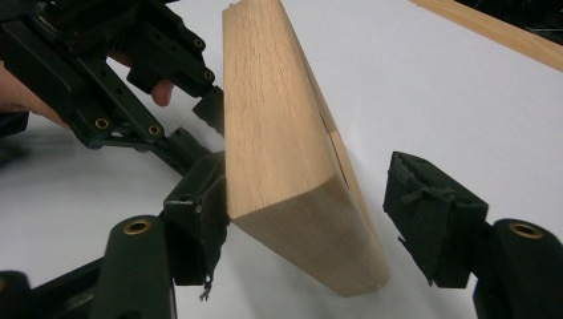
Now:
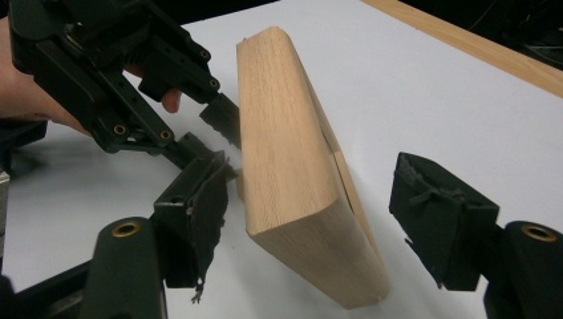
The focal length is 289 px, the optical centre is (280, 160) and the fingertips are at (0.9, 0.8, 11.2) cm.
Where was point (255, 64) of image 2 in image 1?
[242, 30]
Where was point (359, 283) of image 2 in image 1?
[357, 271]
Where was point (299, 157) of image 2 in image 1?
[289, 129]
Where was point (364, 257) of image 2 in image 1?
[362, 242]
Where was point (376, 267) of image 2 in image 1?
[375, 254]
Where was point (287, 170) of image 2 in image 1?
[275, 144]
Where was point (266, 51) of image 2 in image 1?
[254, 15]
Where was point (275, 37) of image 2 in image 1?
[265, 1]
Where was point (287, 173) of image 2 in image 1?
[275, 147]
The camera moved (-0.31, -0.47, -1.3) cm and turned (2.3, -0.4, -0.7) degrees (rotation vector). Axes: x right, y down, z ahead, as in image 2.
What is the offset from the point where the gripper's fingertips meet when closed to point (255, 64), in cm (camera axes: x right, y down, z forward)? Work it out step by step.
Same point in image 1: (242, 30)
Lens distortion: small
Corrected for the turn = (242, 30) rotated by (-2.3, 0.4, 0.7) degrees = (246, 43)
Shift in y = 43 - 64 = -21 px
Pixels from centre = 43 - 160 = -117 px
Depth = (focal length × move down - pixels from centre × move ahead) / shift = (289 × (-0.47) - (-117) × (-1.3)) / (-21) = (-135.83 - 152.1) / (-21) = -287.93 / (-21) = 13.7 cm
Right of the camera = (x - centre x) × depth / focal length = (255 - 280) × 13.7 / 289 = -1.2 cm
Down from the camera = (y - centre y) × depth / focal length = (64 - 160) × 13.7 / 289 = -4.6 cm
Offset = (right, down, depth) - fingertips = (-1.2, -4.6, 13.7) - (0.9, 0.8, 11.2) = (-2.1, -5.4, 2.5) cm
Would the fingertips close on that exact spot? no
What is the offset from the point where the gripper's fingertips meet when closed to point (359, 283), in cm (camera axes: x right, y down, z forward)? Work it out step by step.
Same point in image 1: (357, 271)
Lens distortion: small
Corrected for the turn = (357, 271) rotated by (-2.3, 0.4, 0.7) degrees = (359, 286)
Shift in y = 286 - 283 = 3 px, too small to triangulate
Depth by eye ≈ 13.5 cm
Right of the camera = (x - centre x) × depth / focal length = (359 - 280) × 13.5 / 289 = 3.7 cm
Down from the camera = (y - centre y) × depth / focal length = (283 - 160) × 13.5 / 289 = 5.7 cm
Offset = (right, down, depth) - fingertips = (3.7, 5.7, 13.5) - (0.9, 0.8, 11.2) = (2.8, 4.9, 2.3) cm
Would the fingertips close on that exact spot? no
